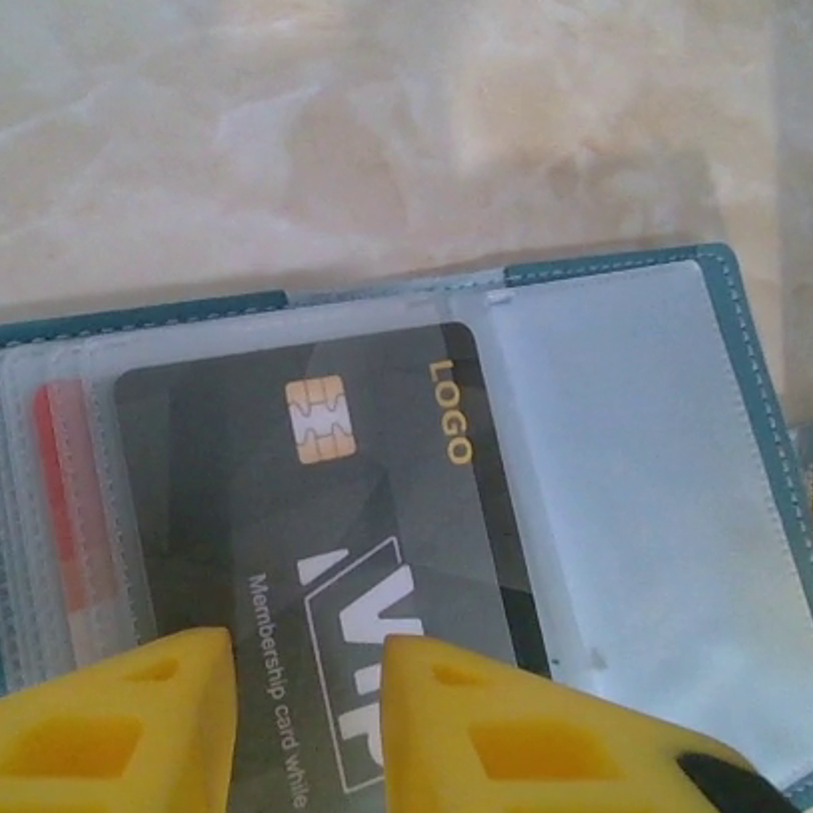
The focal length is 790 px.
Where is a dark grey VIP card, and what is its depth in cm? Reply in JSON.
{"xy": [318, 484], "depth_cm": 10.4}
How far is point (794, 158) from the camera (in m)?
0.186
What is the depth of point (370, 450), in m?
0.107
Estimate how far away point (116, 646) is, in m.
0.093
